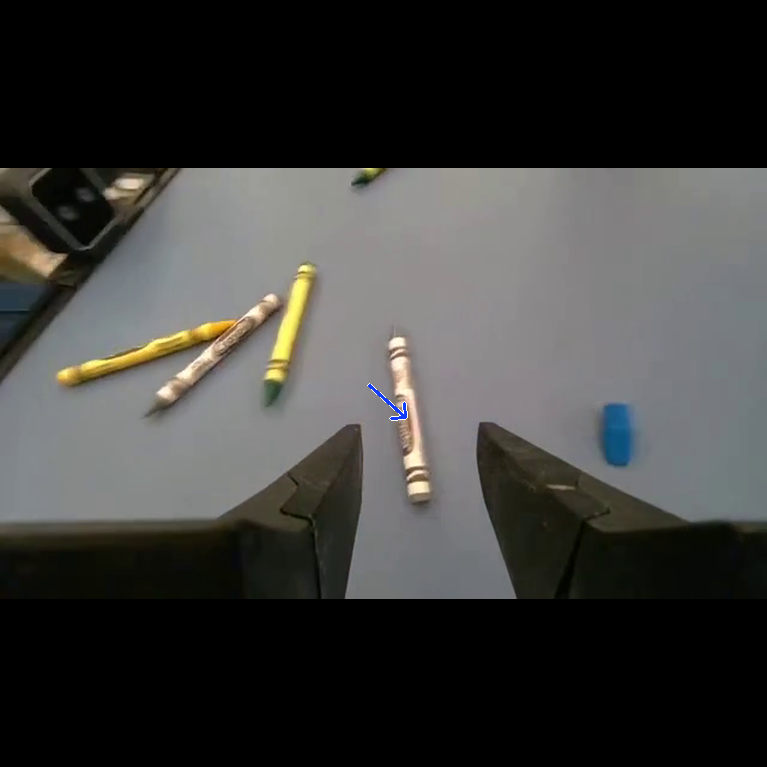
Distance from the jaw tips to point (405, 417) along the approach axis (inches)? 2.2
